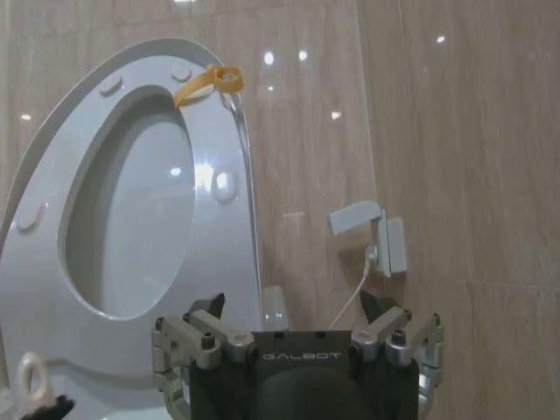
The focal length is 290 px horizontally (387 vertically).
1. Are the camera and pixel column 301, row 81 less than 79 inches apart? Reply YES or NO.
YES
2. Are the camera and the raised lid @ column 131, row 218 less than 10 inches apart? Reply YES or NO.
NO
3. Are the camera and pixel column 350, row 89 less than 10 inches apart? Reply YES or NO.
NO
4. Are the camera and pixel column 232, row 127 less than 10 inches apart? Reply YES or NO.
NO
